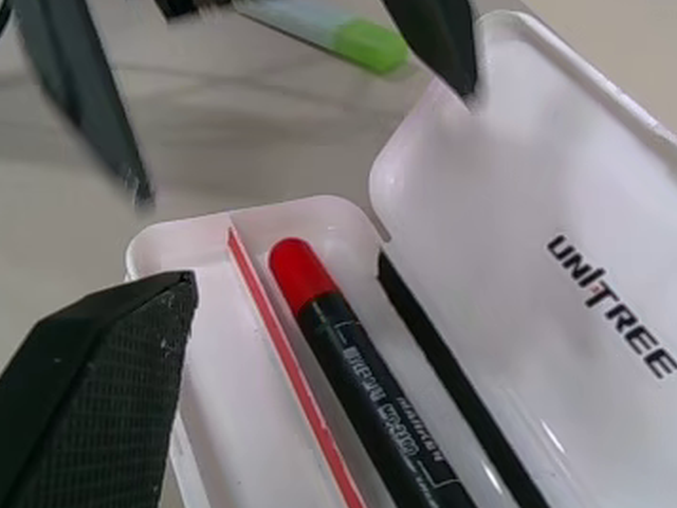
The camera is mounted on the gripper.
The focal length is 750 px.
<question>whether the red marker near 382,406 is farther from the viewer than the spot at 171,99
(Y/N)</question>
<answer>N</answer>
<question>I want the one farther from the camera, the spot at 431,366 or the green highlighter near 332,25.</question>
<answer>the green highlighter near 332,25</answer>
<question>At what distance from the camera does the spot at 120,154 appear? No need to be exact.</question>
<answer>16cm</answer>
<question>Quick one: depth of the open pencil case near 632,410? No need to be exact.</question>
<answer>18cm</answer>
<question>In this picture, how far from the camera is the spot at 311,372? No need to be exact.</question>
<answer>23cm</answer>
<question>How far would I have to move to get from the red marker near 382,406 to the open pencil case near 632,410 in a straight line? No need to be exact.</question>
<answer>6cm</answer>
<question>I'd like to know the distance between the green highlighter near 332,25 and the spot at 401,10. No need to be exact.</question>
<answer>18cm</answer>
